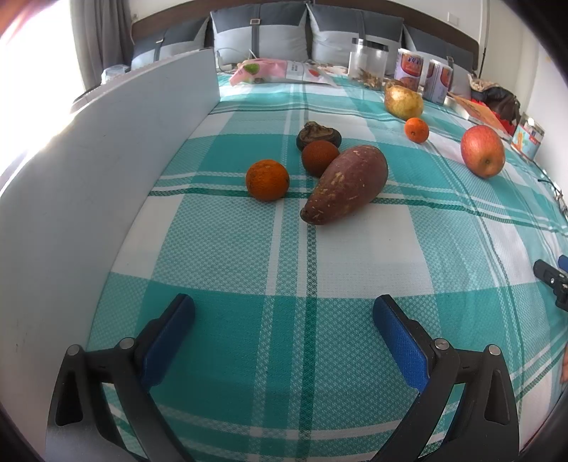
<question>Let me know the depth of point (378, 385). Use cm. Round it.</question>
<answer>That's 8 cm.</answer>
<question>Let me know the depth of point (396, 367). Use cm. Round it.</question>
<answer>That's 9 cm.</answer>
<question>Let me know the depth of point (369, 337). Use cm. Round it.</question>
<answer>That's 10 cm.</answer>
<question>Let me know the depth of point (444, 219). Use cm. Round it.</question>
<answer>That's 15 cm.</answer>
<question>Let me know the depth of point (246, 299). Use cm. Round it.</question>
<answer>That's 11 cm.</answer>
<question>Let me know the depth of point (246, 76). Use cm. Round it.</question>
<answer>That's 35 cm.</answer>
